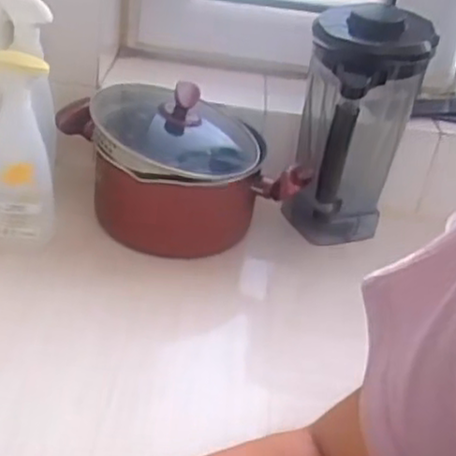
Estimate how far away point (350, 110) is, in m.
0.84
